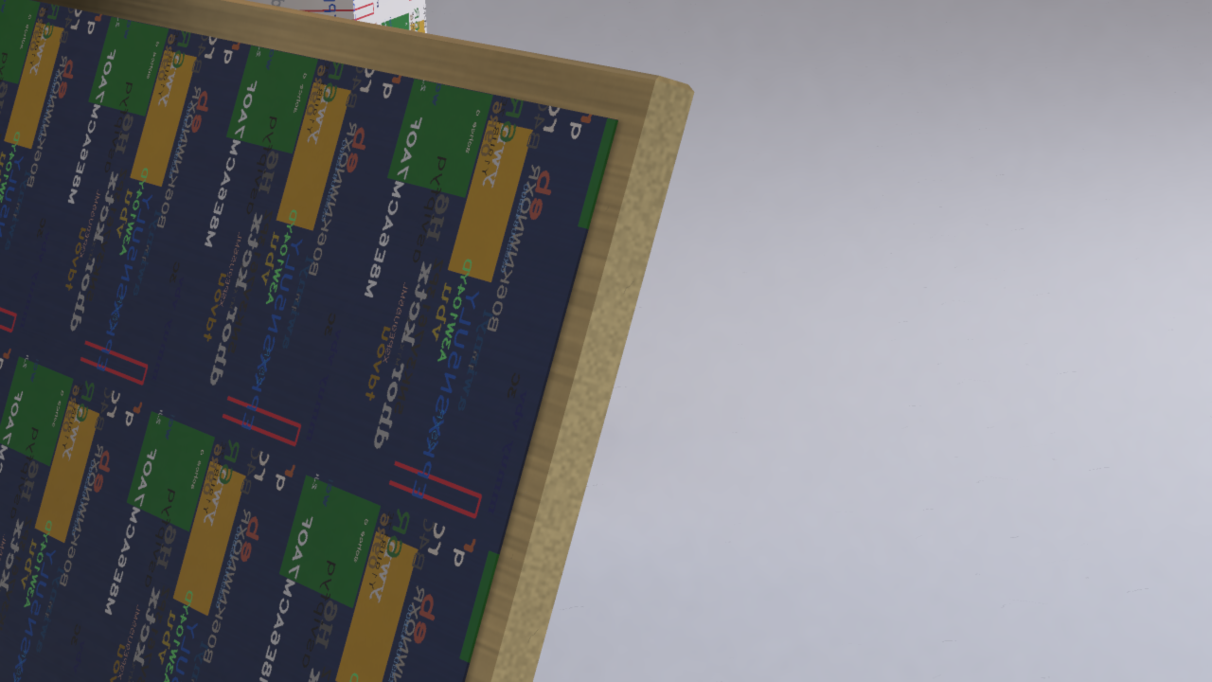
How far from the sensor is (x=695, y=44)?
2535mm

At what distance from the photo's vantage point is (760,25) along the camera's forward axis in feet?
8.591

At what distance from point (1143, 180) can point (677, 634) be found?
2.672 ft

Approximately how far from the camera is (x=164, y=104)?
0.912 m

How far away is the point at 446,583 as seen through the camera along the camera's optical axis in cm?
75.6

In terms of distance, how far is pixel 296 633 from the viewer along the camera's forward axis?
2.632ft

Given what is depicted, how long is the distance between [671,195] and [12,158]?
0.984 metres

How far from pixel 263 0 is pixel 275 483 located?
43.5 centimetres

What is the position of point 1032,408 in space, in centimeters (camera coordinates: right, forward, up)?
(14.4, 144.3, -2.3)

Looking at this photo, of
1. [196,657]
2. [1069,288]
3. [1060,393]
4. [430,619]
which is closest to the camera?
[430,619]

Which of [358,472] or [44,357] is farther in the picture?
[44,357]

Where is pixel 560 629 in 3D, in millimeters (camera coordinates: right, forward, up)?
(-13, 1176, -79)

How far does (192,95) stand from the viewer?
90.1 centimetres

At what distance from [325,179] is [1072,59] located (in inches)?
62.40

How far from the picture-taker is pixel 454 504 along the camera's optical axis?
761 mm

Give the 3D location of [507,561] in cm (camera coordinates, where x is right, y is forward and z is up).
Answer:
(-1.7, 74.1, -3.8)

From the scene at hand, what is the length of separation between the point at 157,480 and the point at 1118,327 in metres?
0.766

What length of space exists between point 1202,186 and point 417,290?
3.803 ft

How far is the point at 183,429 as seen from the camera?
867mm

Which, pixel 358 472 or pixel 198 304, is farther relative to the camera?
pixel 198 304

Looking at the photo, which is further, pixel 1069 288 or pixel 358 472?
pixel 1069 288

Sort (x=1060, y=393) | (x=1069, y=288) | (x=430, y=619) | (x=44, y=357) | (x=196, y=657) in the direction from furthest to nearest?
(x=1069, y=288) → (x=1060, y=393) → (x=44, y=357) → (x=196, y=657) → (x=430, y=619)

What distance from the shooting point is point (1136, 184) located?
1.923 meters
